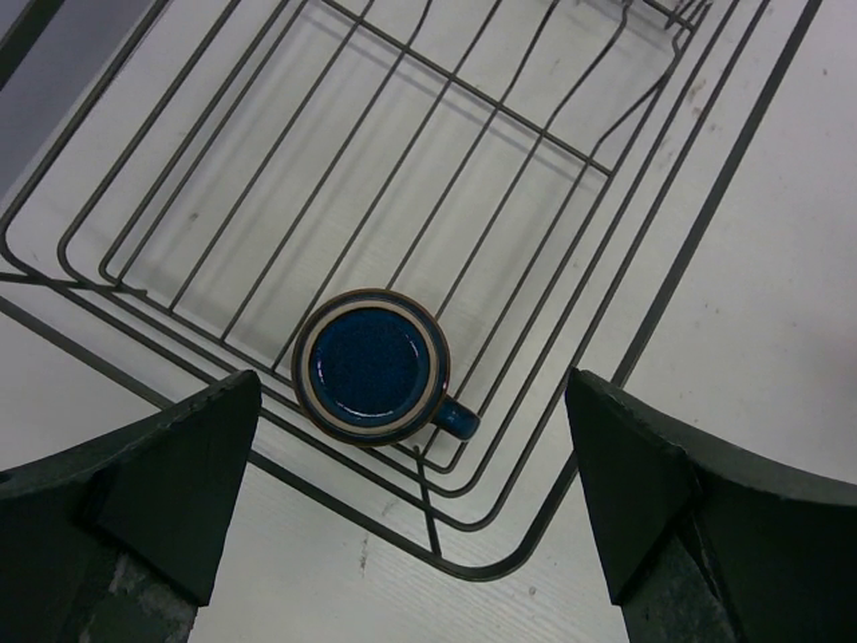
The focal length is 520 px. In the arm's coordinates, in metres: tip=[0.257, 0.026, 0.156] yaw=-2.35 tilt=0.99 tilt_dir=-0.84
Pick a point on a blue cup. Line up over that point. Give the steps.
Blue cup: pixel (370, 358)
Going straight down, the gripper lands at: (402, 409)
Error right in the picture ≈ -0.012 m
Error up in the picture ≈ 0.019 m
Picture right, in the arm's axes = (cos(yaw), sin(yaw)) = (cos(-2.35), sin(-2.35)) = (-0.703, -0.711)
Picture up, in the arm's axes = (-sin(yaw), cos(yaw)) = (0.711, -0.703)
Move = error right × picture right + error up × picture up = -0.012 × (-0.703, -0.711) + 0.019 × (0.711, -0.703) = (0.022, -0.005) m
Goal = tip + move = (0.257, 0.026) + (0.022, -0.005) = (0.279, 0.021) m
Distance to move = √(0.022² + (-0.005)²) = 0.023 m
Already lined up (within 0.02 m)? 0.023 ≥ 0.02, so no
